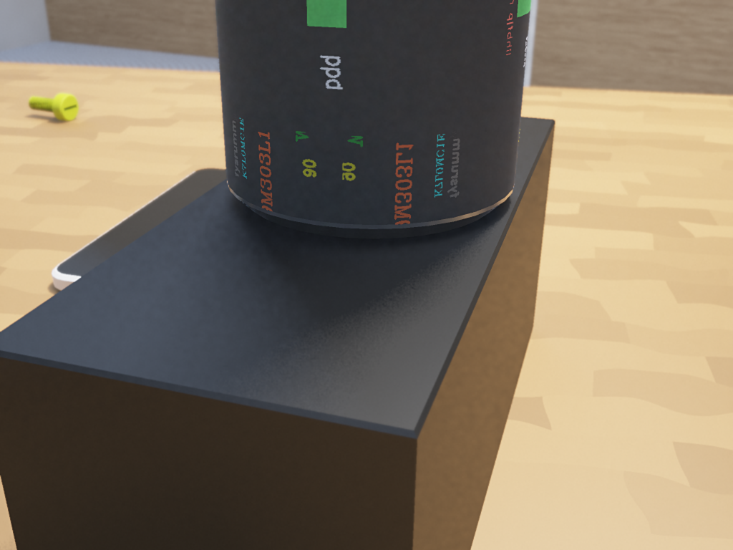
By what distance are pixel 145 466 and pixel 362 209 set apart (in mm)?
71

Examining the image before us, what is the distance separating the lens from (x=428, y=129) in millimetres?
175

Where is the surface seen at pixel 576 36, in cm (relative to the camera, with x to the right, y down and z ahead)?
(82.6, -93.8, 325.3)

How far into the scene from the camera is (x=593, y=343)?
0.312 metres

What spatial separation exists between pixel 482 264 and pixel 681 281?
0.217 m

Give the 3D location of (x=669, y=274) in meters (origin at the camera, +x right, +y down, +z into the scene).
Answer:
(0.135, 0.000, 0.368)

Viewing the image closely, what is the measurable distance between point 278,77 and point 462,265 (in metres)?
0.055

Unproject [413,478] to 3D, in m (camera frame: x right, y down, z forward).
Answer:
(0.007, 0.031, 0.124)

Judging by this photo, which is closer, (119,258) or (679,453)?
(119,258)

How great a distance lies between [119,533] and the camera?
15.0cm

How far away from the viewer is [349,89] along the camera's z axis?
0.169 metres

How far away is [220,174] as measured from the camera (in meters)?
0.463

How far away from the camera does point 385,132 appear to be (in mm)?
173

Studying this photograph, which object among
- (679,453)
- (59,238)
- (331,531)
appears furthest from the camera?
(59,238)

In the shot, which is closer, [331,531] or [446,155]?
[331,531]

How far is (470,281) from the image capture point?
168 millimetres

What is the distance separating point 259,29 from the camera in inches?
6.79

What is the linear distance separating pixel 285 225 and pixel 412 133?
38 mm

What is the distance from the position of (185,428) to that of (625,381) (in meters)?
0.195

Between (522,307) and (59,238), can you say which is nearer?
(522,307)

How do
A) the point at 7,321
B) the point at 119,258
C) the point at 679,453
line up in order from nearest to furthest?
the point at 119,258 < the point at 679,453 < the point at 7,321

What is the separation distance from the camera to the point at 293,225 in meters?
0.190

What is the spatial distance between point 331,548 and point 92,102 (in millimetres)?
578
